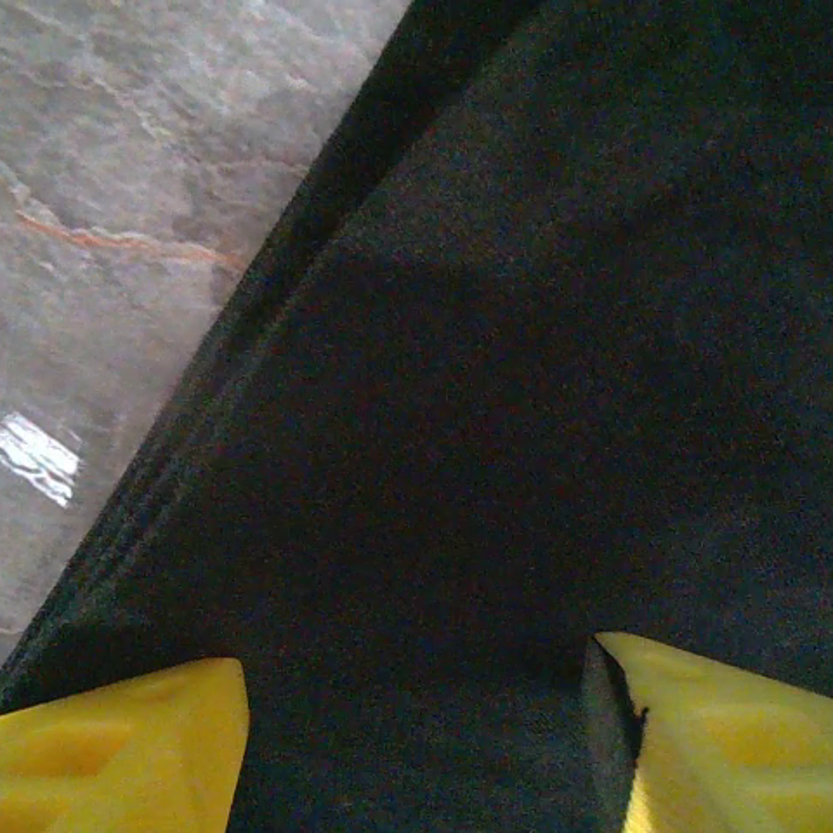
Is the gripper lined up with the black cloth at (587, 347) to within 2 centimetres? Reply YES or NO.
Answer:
NO
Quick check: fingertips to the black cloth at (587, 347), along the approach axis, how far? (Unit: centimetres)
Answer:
about 1.5 centimetres
